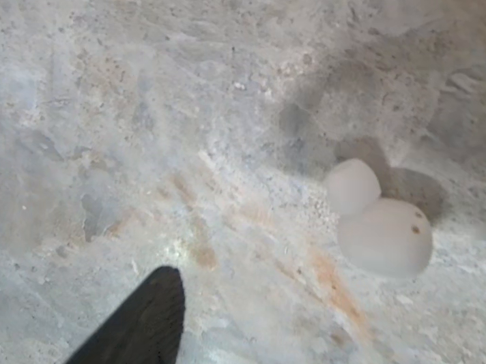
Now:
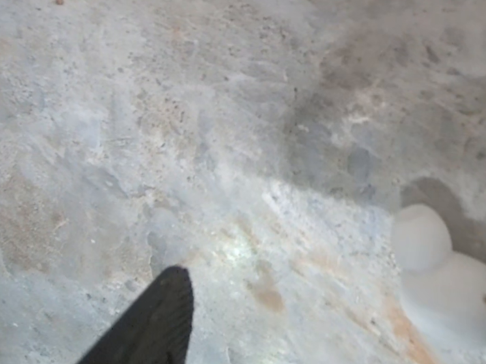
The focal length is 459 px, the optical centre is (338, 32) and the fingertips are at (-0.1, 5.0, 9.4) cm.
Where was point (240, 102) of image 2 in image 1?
[180, 61]
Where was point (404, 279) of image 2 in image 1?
[337, 226]
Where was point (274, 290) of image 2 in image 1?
[208, 246]
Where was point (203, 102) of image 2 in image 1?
[143, 62]
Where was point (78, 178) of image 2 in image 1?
[11, 141]
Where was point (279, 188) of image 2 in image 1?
[215, 145]
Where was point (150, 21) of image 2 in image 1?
out of view
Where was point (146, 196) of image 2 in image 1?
[82, 158]
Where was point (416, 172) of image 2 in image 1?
[340, 125]
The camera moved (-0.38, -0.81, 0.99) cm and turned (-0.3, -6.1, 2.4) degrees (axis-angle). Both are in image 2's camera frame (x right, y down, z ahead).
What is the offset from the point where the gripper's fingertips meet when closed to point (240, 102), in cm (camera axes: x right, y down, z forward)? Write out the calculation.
In image 1: (180, 61)
Lens distortion: small
With the camera's turn undone = (180, 61) rotated by (0.3, 6.1, -2.4) degrees = (234, 63)
Shift in y = 63 - 102 = -39 px
Pixels from centre = 63 - 32 = 31 px
Depth = (focal length * move down - pixels from centre * move ahead) / shift = (459 * (-0.81) - 31 * 0.99) / (-39) = (-371.79 - 30.69) / (-39) = -402.48 / (-39) = 10.3 cm
Right of the camera = (x - centre x) * depth / focal length = (240 - 338) * 10.3 / 459 = -2.2 cm
Down from the camera = (y - centre y) * depth / focal length = (102 - 32) * 10.3 / 459 = 1.6 cm
From the fingertips = (right, down, depth) - fingertips = (-2.2, 1.6, 10.3) - (-0.1, 5.0, 9.4) = (-2.1, -3.4, 0.9) cm
Would closing now pinch that exact spot? no
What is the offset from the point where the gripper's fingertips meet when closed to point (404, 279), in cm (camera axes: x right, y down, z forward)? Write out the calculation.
In image 1: (337, 226)
Lens distortion: small
With the camera's turn undone = (337, 226) rotated by (0.3, 6.1, -2.4) degrees = (394, 223)
Shift in y = 223 - 279 = -56 px
Pixels from centre = 223 - 32 = 191 px
Depth = (focal length * move down - pixels from centre * move ahead) / shift = (459 * (-0.81) - 191 * 0.99) / (-56) = (-371.79 - 189.09) / (-56) = -560.88 / (-56) = 10.0 cm
Right of the camera ≈ 1.4 cm
Down from the camera ≈ 5.0 cm
From the fingertips = (right, down, depth) - fingertips = (1.4, 5.0, 10.0) - (-0.1, 5.0, 9.4) = (1.5, 0.0, 0.6) cm
Would closing now pinch that exact spot? yes
